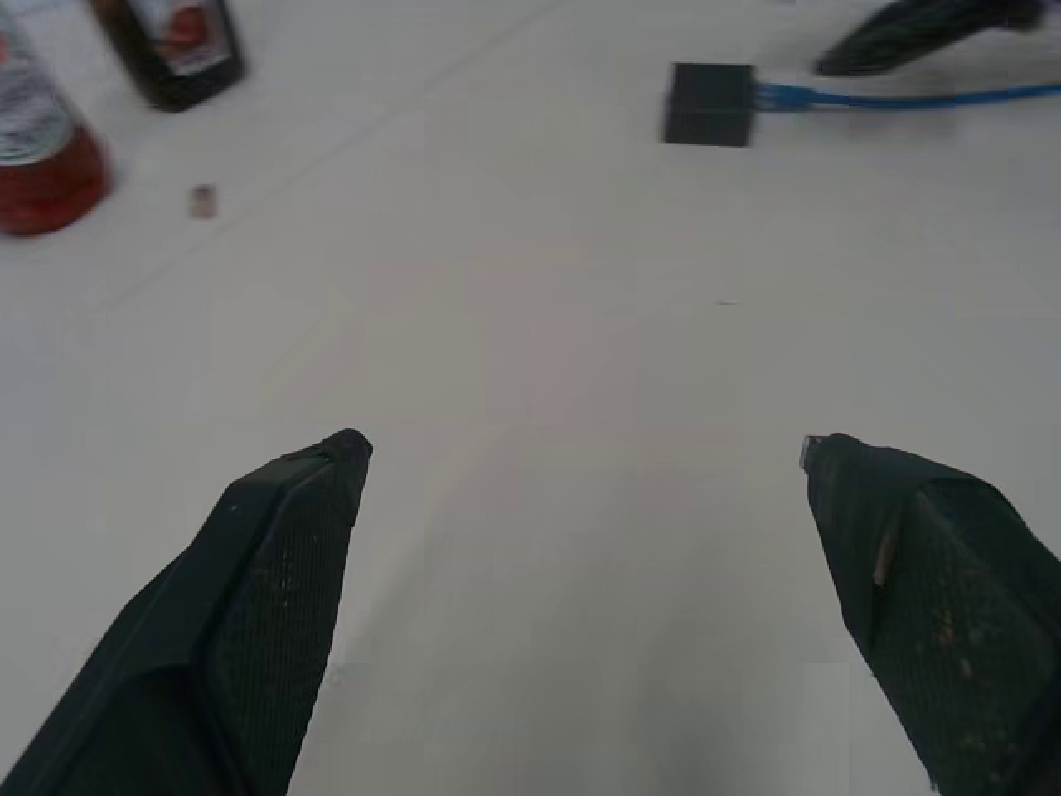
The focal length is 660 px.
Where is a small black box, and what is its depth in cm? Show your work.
Position in the image: (713, 95)
Edges: (668, 102), (754, 106)
Apparent size = √((754 − 668)² + (106 − 102)²) = 86 px
True size ≈ 4.1 cm
Distance = focal length × true size / apparent size = 660 × 4.1 / 86 = 31.5 cm
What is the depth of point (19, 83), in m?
0.300
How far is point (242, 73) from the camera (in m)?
0.428
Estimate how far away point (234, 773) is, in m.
0.061
